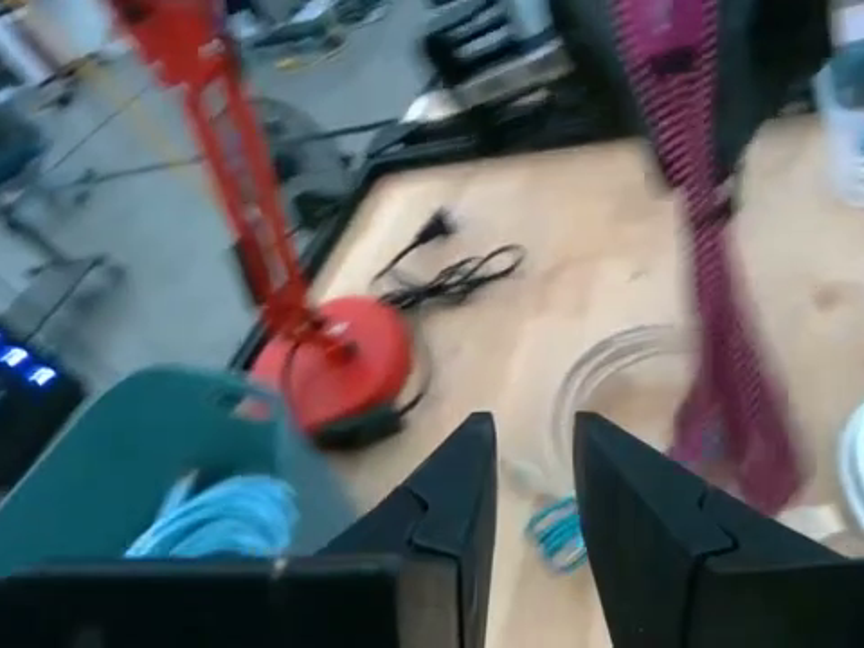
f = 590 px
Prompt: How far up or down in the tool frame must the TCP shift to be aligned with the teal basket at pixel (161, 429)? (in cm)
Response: Shift 15.7 cm down.

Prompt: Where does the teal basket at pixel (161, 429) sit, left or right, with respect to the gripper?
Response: I'd say left.

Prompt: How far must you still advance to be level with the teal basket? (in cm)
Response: Estimated 27.6 cm.

